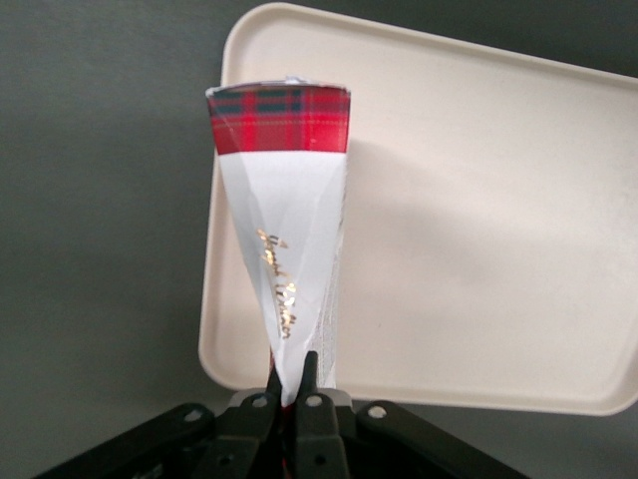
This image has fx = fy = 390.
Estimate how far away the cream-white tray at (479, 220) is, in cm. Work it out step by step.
True size ~ 27.5 cm
Opposite edges: (418, 402), (443, 38)
Size in the image = sqrt((443 - 418)**2 + (402 - 38)**2) = 365 px
Depth = focal length * true size / size in the image = 390 * 27.5 / 365 = 29.4 cm
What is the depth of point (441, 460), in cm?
8.9
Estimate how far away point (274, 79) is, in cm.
25.0
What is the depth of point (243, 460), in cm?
8.5
